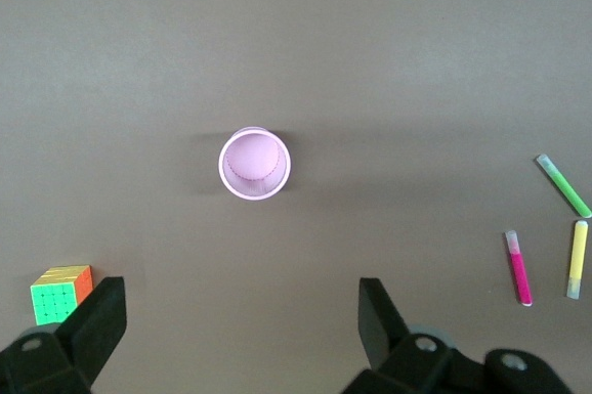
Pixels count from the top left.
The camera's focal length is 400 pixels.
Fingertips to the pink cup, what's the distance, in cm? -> About 42.9cm straight-line.
